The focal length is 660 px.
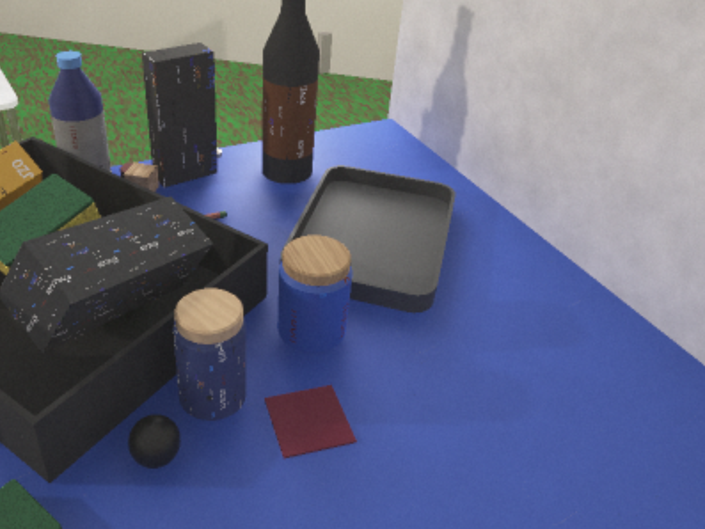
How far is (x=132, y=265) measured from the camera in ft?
1.886

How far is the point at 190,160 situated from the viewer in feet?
3.015

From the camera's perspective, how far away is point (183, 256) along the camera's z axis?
24.59 inches

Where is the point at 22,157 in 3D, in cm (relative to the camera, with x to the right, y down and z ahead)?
(-37.5, -12.2, 71.5)

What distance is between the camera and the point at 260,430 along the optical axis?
609 mm

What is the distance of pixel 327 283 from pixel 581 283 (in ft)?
1.157

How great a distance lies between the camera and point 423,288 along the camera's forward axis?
2.588 feet

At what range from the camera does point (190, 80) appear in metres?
0.850

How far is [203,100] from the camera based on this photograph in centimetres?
87.8

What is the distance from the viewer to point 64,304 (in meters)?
0.512

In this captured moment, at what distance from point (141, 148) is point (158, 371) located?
2.299 meters

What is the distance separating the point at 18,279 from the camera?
53.2 centimetres

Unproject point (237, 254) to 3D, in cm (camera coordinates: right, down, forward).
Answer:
(-12.9, -1.1, 73.6)

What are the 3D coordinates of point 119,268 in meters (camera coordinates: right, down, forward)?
(-0.203, 0.004, 0.563)
